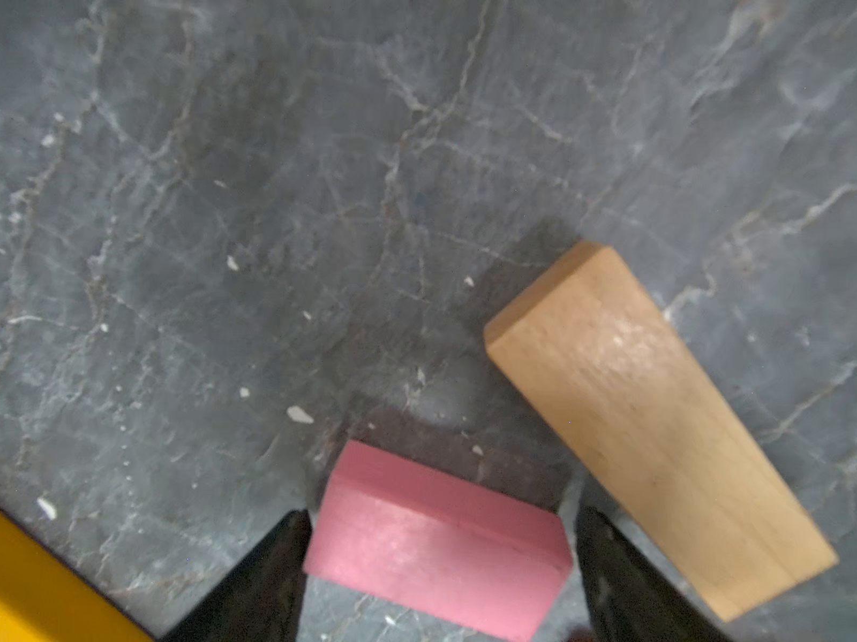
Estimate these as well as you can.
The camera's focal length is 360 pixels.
Q: Estimate the distance from the camera to the pink block.
1. 84 mm 2. 130 mm
A: 1
Q: The pink block, left or right of the fingertips, and how much?
A: 9 mm to the left.
